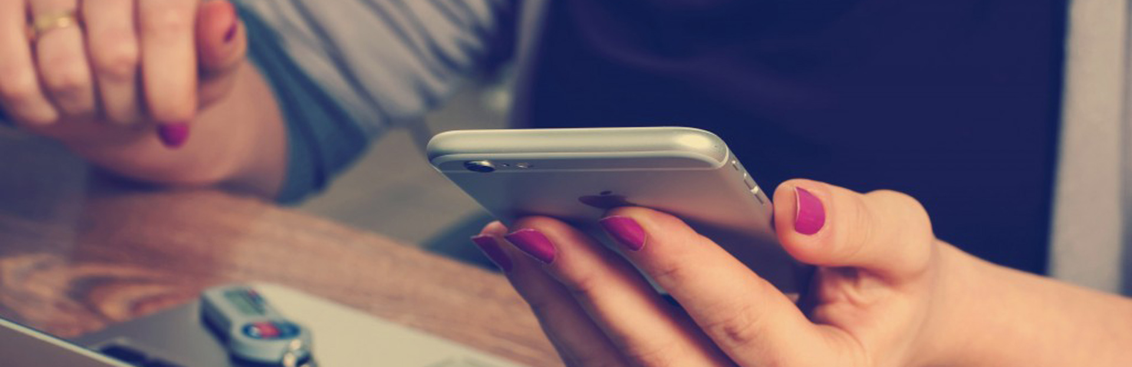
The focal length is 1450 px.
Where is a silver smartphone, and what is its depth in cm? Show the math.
Pixel: (618, 181)
Endpoints: (428, 144), (771, 212)
Size in pixels = √((771 − 428)² + (212 − 144)²) = 350 px
Real size ≈ 7.8 cm
Distance from the camera = focal length × real size / size in pixels = 1450 × 7.8 / 350 = 32.3 cm
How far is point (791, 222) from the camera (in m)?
0.340
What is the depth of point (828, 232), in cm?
33.7
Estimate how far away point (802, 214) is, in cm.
33.8
